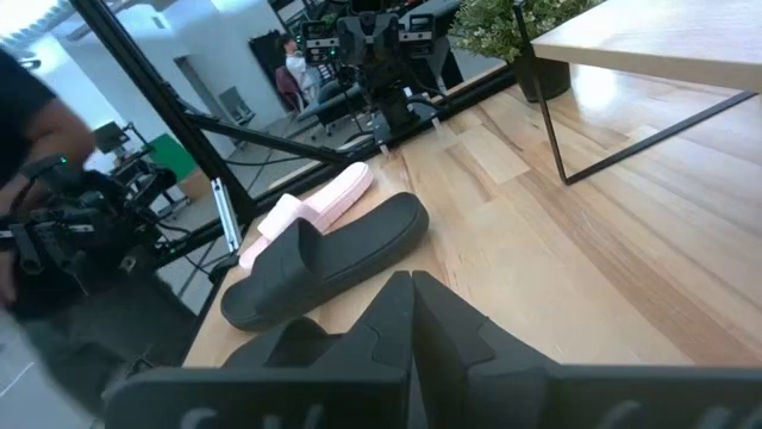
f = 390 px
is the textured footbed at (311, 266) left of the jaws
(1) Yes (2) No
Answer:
(1)
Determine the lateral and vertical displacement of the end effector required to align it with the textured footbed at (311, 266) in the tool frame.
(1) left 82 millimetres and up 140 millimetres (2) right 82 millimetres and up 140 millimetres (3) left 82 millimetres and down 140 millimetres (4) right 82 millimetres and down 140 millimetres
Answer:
(3)
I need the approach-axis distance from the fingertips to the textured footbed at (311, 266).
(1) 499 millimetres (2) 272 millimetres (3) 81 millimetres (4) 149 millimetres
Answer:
(2)
